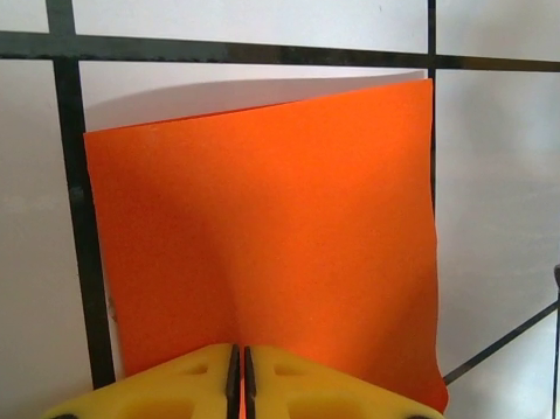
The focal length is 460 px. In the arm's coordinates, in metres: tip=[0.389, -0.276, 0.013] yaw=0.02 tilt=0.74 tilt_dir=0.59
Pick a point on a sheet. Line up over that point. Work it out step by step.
Sheet: pixel (261, 243)
Going straight down, the gripper lands at: (233, 360)
Offset right in the image: about 0.006 m
Offset up in the image: about 0.024 m
Image right, in the arm's axes = (cos(yaw), sin(yaw)) = (cos(0.02), sin(0.02)) = (1.000, 0.020)
Image up, in the arm's axes = (-sin(yaw), cos(yaw)) = (-0.020, 1.000)
Move = offset right * image right + offset up * image up = 0.006 * (1.000, 0.020) + 0.024 * (-0.020, 1.000) = (0.006, 0.024) m
New position = tip + move = (0.389, -0.276) + (0.006, 0.024) = (0.395, -0.252) m
Length of the move = sqrt(0.006^2 + 0.024^2) = 0.025 m
Lined up before the move (within 0.02 m)? 0.025 >= 0.02, so no
